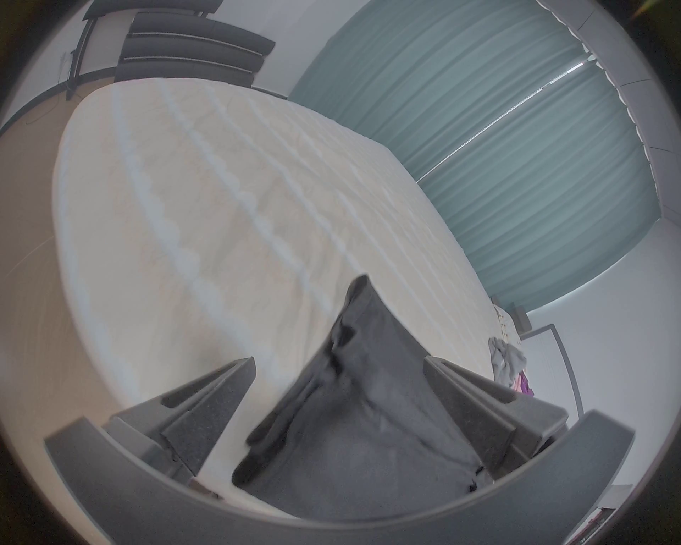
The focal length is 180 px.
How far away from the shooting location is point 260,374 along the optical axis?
0.11 meters

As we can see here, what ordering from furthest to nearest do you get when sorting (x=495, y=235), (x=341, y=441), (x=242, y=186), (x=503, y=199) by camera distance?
(x=495, y=235) → (x=503, y=199) → (x=242, y=186) → (x=341, y=441)

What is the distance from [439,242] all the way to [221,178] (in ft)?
2.32

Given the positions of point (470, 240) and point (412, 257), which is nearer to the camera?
point (412, 257)

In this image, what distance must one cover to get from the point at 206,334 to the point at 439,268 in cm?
53.6

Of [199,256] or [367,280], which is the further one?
[367,280]

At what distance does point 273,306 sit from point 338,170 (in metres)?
0.31

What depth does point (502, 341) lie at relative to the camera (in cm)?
61.6

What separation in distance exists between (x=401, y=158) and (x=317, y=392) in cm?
173.3

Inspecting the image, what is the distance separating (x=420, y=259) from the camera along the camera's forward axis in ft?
1.31

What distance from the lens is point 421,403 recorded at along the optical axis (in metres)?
0.19

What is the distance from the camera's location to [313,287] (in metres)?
0.17

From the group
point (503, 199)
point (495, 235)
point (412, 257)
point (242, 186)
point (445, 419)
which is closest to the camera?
point (242, 186)

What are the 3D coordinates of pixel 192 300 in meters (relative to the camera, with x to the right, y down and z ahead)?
(-0.095, 0.018, 0.099)

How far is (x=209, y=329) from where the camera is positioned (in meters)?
0.10

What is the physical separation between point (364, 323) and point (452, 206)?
5.278 feet

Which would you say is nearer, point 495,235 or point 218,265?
point 218,265

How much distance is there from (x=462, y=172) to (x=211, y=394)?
1760mm

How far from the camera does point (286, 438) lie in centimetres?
9.3

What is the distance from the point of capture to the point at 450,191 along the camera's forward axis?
1.31 metres

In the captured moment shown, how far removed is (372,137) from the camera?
55.25 inches

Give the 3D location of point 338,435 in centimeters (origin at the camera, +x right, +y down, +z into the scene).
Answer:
(-0.1, 12.7, 11.4)

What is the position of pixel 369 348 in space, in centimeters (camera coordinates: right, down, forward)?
(2.9, 7.6, 17.5)
